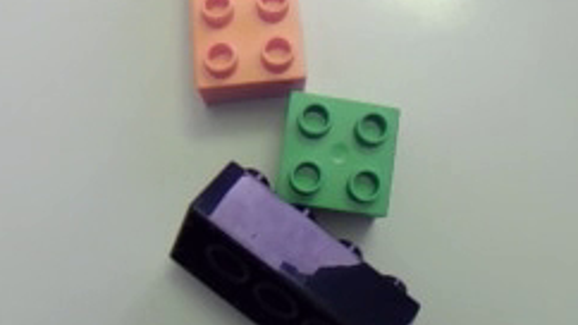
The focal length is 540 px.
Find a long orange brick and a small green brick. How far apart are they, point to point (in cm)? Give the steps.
Long orange brick: at (249, 44), depth ≈ 14.8 cm
Small green brick: at (340, 130), depth ≈ 14.8 cm
Gap in the image plane ≈ 3.6 cm
Depth gap = 14.8 - 14.8 = 0.0 cm
Straight-line distance = sqrt(gap in the image plane^2 + depth gap^2) = sqrt(3.6^2 + 0.0^2) = 3.6 cm
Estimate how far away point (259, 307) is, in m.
0.148
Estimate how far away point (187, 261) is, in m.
0.148
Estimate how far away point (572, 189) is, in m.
0.172
